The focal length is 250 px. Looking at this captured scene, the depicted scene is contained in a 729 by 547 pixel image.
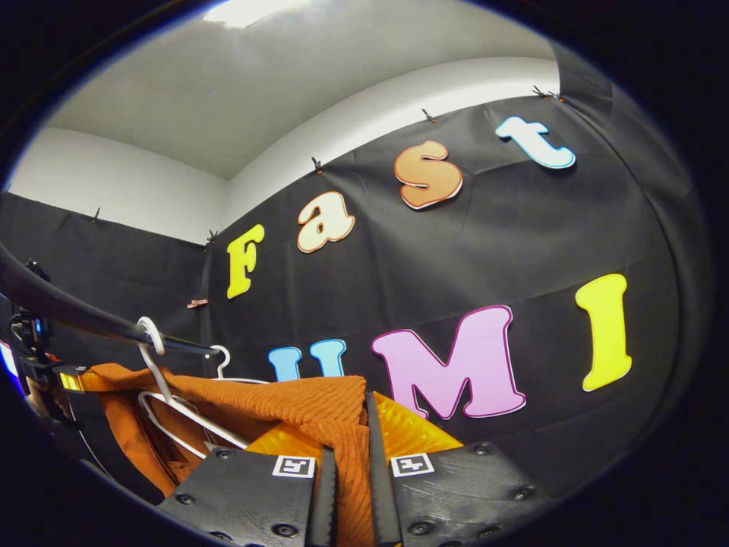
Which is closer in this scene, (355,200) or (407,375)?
(407,375)

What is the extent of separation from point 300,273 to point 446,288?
18.02 inches

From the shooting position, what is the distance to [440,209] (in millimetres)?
589

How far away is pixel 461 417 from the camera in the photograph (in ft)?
1.38

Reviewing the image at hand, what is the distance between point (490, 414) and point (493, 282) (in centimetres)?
33.3

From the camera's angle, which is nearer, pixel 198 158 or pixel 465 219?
pixel 465 219

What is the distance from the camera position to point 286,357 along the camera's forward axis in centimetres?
70.1

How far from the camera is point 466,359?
17.81 inches

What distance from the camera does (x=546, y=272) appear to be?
0.41 metres

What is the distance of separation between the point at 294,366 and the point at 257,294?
340mm

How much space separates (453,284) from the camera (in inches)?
20.43

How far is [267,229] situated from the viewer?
0.92 metres

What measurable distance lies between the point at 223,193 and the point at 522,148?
2517 millimetres

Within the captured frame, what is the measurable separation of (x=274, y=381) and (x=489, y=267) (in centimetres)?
74.8

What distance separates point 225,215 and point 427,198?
2.10 m

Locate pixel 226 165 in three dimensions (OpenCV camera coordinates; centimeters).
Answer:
(-150.1, -138.5, 212.1)

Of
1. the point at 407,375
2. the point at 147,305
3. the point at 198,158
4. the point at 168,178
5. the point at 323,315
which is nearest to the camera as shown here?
the point at 407,375

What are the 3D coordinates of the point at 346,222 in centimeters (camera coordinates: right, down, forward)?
(-5.3, -17.8, 72.3)

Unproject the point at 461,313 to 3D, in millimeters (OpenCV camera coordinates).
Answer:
(211, 96, 491)

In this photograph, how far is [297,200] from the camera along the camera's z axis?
2.895 ft

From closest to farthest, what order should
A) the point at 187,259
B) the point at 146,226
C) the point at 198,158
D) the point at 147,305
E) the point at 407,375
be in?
the point at 407,375 < the point at 147,305 < the point at 187,259 < the point at 146,226 < the point at 198,158

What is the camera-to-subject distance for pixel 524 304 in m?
0.42

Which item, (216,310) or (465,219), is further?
(216,310)
